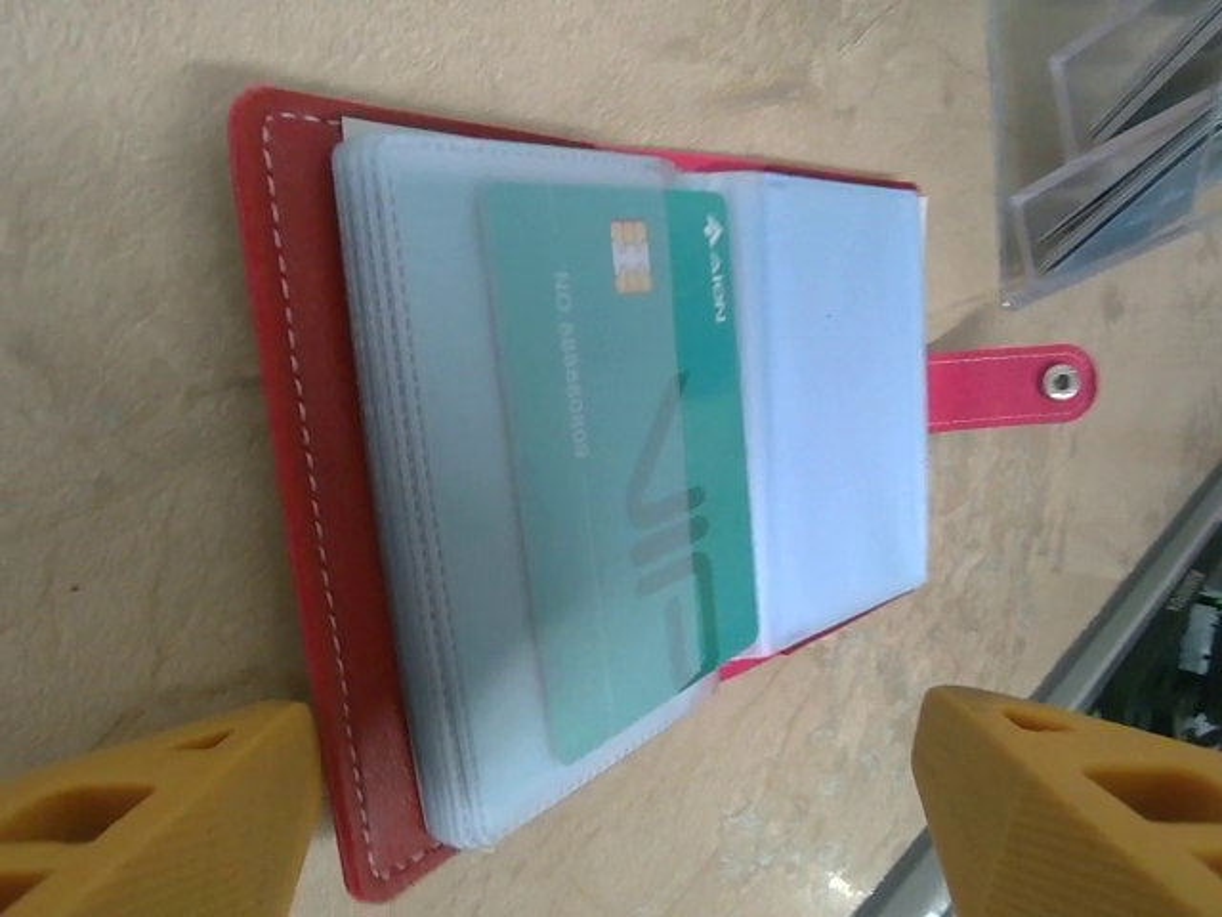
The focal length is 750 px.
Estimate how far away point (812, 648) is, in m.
0.180
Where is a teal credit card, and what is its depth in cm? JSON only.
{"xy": [613, 281], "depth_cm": 11.5}
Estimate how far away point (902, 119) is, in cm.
18.5
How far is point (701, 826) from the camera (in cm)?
16.0
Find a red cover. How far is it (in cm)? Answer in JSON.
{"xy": [281, 132], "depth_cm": 8.9}
